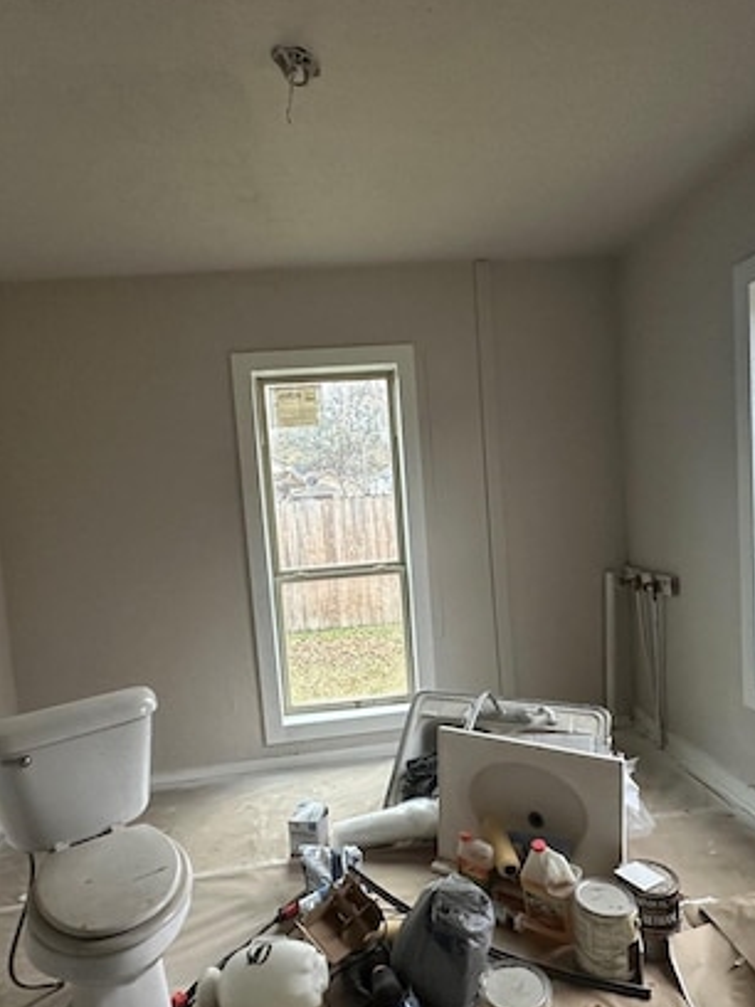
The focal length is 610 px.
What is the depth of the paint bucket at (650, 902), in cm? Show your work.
Opposite edges: (624, 862), (661, 962)
True size: about 26.4 cm
Size in pixels = sqrt((661 - 624)^2 + (962 - 862)^2) = 107 px
Depth = focal length * true size / size in pixels = 610 * 26.4 / 107 = 150.5 cm
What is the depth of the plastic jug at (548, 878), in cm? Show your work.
Opposite edges: (543, 839), (543, 925)
True size: about 22.4 cm
Size in pixels = 925 - 839 = 86 px
Depth = focal length * true size / size in pixels = 610 * 22.4 / 86 = 158.9 cm
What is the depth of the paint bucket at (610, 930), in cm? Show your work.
Opposite edges: (601, 879), (608, 981)
True size: about 24.2 cm
Size in pixels = sqrt((608 - 601)^2 + (981 - 879)^2) = 102 px
Depth = focal length * true size / size in pixels = 610 * 24.2 / 102 = 144.7 cm
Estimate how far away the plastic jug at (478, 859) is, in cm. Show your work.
Opposite edges: (475, 834), (475, 883)
True size: about 13.8 cm
Size in pixels = 883 - 834 = 49 px
Depth = focal length * true size / size in pixels = 610 * 13.8 / 49 = 171.8 cm
